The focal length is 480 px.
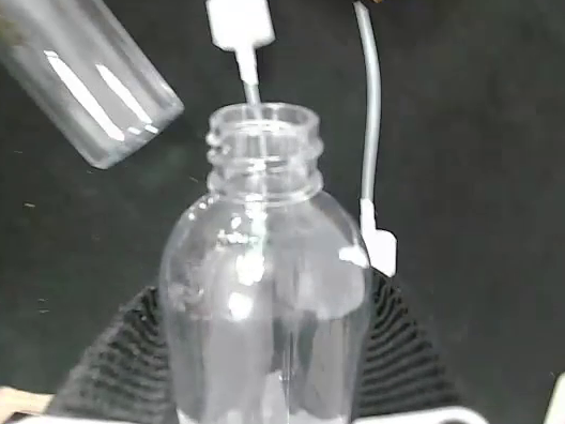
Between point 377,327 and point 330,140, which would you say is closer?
point 377,327

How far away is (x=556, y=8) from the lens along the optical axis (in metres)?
0.249

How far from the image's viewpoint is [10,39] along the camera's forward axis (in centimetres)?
19.8

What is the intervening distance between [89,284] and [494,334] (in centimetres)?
20.4

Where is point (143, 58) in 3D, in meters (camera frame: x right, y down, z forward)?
(-0.059, -0.066, 0.209)

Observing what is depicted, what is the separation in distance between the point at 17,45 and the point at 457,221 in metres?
0.214

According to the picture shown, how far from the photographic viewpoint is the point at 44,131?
0.206 m

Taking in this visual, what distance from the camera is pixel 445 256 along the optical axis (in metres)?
0.248

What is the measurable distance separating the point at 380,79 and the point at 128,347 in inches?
7.03

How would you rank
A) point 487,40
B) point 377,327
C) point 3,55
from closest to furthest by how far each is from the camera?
1. point 377,327
2. point 3,55
3. point 487,40

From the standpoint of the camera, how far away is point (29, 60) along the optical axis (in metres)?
0.200

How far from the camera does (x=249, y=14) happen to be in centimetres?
20.2

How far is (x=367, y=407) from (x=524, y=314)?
206 millimetres

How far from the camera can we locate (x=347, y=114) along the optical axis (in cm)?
23.1

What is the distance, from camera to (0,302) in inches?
8.28

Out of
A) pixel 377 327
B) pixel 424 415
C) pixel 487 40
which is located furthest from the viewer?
pixel 487 40

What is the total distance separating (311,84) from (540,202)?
136 mm

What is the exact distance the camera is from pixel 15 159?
0.205 metres

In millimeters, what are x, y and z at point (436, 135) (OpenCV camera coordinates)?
(76, -38, 240)

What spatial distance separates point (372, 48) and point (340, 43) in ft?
0.051

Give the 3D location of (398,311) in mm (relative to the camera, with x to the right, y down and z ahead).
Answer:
(26, 22, 108)

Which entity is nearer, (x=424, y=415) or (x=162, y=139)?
(x=424, y=415)
